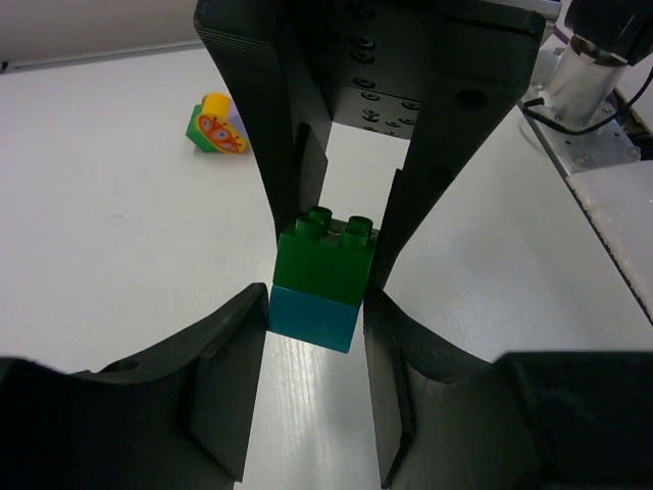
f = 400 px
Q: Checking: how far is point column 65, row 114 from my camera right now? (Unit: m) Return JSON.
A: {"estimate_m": 0.495}
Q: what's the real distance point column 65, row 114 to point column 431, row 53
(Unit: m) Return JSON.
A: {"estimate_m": 0.541}
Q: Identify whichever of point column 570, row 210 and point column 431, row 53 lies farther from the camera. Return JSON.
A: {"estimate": "point column 570, row 210"}
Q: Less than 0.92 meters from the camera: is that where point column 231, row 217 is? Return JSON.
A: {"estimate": true}
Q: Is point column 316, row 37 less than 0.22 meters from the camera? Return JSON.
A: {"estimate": true}
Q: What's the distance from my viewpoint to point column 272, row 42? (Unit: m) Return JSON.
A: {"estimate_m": 0.100}
